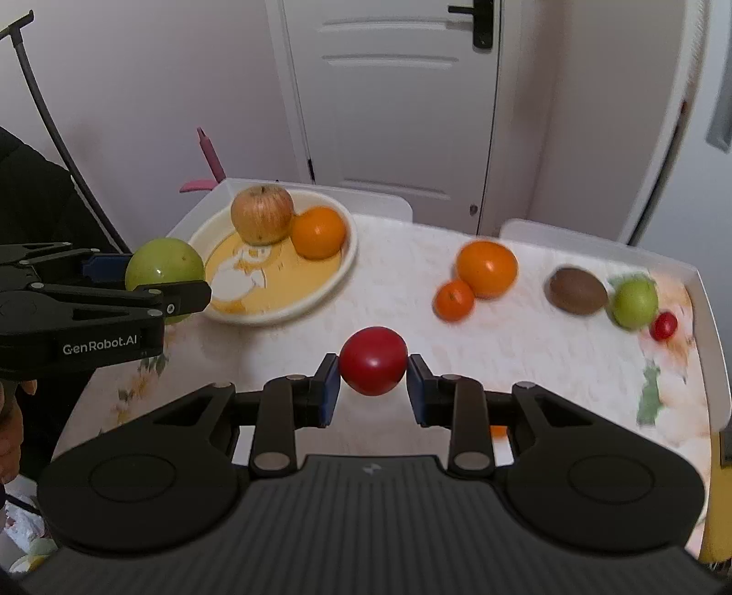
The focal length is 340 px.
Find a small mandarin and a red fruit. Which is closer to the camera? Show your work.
Small mandarin: at (453, 300), depth ≈ 29.0 cm
Red fruit: at (373, 359), depth ≈ 13.2 cm
Compare the depths: 13.2 < 29.0
Closer to the camera: red fruit
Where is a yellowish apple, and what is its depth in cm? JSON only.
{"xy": [262, 213], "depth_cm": 34.4}
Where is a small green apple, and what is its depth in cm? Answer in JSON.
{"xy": [635, 298], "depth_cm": 25.7}
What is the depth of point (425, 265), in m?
0.356
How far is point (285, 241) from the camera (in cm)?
38.9
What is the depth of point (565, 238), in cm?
33.0
